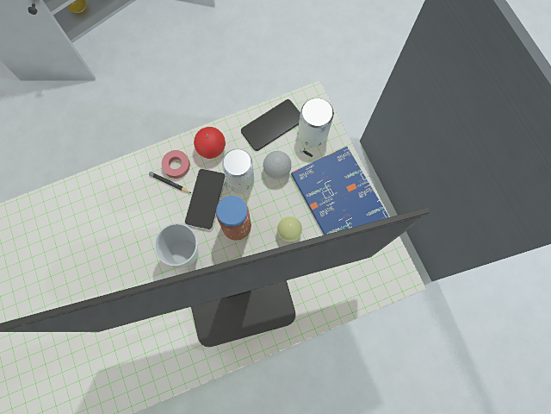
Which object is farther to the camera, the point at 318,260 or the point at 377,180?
the point at 377,180

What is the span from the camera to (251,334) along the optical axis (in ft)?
3.16

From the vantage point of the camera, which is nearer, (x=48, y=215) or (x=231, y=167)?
(x=231, y=167)

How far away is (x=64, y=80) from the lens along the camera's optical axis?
182.6 cm

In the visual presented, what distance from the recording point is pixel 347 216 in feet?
3.39

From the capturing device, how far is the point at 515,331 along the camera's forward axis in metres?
1.58

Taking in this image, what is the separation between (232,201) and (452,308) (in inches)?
41.38

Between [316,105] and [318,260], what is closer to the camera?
[318,260]

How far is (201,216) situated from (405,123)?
690 millimetres

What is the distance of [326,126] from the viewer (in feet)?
3.28

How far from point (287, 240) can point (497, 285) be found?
99.9cm

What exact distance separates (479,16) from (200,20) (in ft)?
4.36

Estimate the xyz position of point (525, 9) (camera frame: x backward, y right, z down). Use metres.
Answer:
(-1.934, 1.047, -0.829)

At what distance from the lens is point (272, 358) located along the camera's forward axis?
154.1cm

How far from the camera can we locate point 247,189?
104.1 centimetres

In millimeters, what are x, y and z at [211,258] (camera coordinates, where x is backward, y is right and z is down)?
(-1017, -147, 117)

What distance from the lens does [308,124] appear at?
3.256ft
